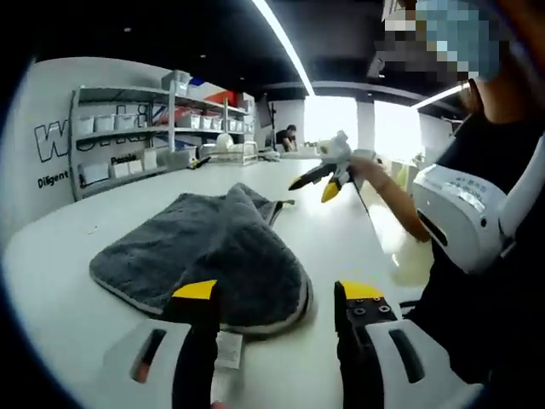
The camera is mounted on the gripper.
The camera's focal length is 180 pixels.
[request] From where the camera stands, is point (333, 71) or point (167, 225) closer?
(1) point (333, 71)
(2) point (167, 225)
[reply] (2) point (167, 225)
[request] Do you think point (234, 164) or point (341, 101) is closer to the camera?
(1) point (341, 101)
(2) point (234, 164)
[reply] (2) point (234, 164)
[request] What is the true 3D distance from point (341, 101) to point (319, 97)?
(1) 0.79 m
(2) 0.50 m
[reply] (1) 0.79 m
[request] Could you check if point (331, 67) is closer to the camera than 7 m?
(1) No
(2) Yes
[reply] (2) Yes
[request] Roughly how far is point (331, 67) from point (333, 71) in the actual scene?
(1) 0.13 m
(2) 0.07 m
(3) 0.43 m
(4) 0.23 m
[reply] (4) 0.23 m
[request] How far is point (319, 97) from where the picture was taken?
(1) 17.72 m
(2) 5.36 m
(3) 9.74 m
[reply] (2) 5.36 m
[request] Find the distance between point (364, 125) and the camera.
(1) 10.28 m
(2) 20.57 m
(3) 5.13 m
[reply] (3) 5.13 m
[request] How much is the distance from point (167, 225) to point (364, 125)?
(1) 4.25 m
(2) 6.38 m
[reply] (2) 6.38 m
